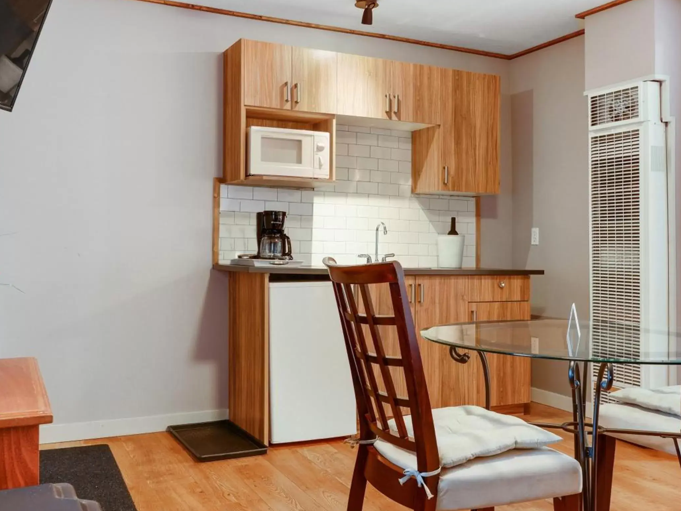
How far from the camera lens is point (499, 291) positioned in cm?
437

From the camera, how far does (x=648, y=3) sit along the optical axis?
150 inches

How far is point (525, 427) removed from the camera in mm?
1983

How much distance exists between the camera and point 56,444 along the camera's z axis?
3.79 metres

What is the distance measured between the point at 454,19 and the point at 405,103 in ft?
1.89

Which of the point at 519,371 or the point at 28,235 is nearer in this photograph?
the point at 28,235

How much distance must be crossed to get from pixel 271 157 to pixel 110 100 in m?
0.92

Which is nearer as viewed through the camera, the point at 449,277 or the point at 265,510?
the point at 265,510

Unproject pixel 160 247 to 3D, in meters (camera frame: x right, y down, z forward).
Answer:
(-1.01, -0.05, 4.08)

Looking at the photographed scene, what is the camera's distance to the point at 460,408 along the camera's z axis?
2309 mm

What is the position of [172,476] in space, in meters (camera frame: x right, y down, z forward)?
(-0.76, 1.00, 3.24)

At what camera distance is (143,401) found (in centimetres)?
405

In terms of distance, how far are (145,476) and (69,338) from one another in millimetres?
1008

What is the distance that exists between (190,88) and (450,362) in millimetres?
2172

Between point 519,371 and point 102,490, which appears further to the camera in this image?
point 519,371

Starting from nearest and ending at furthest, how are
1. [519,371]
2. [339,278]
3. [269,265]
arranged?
[339,278], [269,265], [519,371]

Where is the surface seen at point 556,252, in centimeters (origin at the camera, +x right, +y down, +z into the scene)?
(142, -2, 473)

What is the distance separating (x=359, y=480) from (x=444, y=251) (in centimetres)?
275

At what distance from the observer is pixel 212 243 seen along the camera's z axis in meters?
4.20

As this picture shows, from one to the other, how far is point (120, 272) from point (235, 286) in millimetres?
631

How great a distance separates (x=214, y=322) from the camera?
421 centimetres

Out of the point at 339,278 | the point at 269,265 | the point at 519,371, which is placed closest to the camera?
the point at 339,278

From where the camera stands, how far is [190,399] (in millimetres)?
4161
